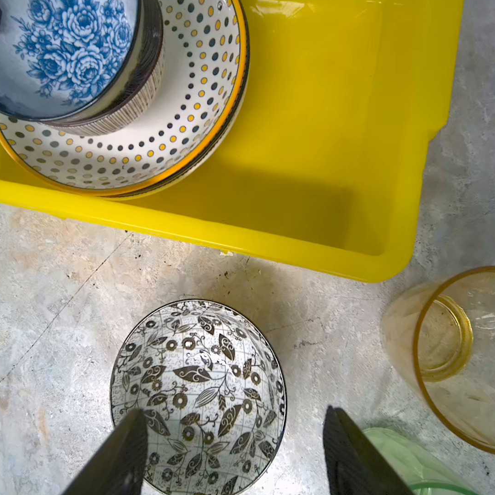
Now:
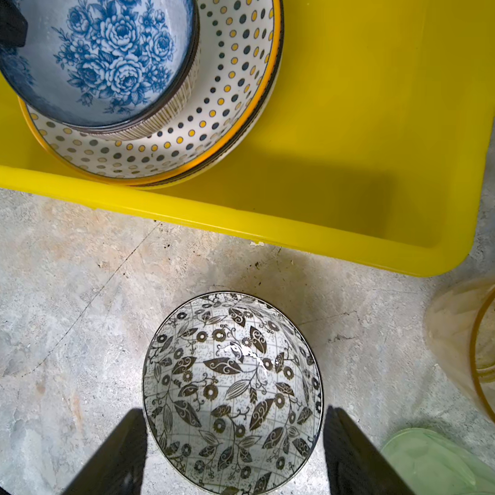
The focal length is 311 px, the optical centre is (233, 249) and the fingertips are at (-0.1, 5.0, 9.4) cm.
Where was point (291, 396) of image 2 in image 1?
[258, 401]
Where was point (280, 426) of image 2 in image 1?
[247, 431]
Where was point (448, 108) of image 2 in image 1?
[393, 130]
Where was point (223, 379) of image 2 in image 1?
[193, 387]
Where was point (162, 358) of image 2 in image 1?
[131, 367]
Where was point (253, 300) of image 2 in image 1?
[220, 308]
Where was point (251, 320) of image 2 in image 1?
[220, 327]
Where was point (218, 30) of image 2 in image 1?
[185, 42]
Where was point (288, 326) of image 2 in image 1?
[254, 332]
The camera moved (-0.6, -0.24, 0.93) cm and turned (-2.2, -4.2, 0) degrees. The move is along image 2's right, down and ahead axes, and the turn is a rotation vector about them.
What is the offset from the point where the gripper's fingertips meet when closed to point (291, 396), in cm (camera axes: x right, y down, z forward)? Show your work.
Same point in image 1: (258, 401)
Lens distortion: small, but non-square pixels can throw off triangulation
Depth by eye: about 22.1 cm
Right of the camera: about 4.1 cm
Down from the camera: about 9.8 cm
From the fingertips = (right, down, depth) - fingertips = (4.1, 9.8, 22.1) - (-0.1, 5.0, 9.4) = (4.2, 4.8, 12.7) cm
Between the fingers? no
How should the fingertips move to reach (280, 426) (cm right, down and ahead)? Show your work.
Same point in image 1: (247, 431)
Lens distortion: small, but non-square pixels can throw off triangulation
Depth by eye: about 21.8 cm
Right of the camera: about 3.2 cm
Down from the camera: about 11.7 cm
From the fingertips = (right, down, depth) - fingertips = (3.2, 11.7, 21.8) - (-0.1, 5.0, 9.4) = (3.3, 6.7, 12.4) cm
Between the fingers? no
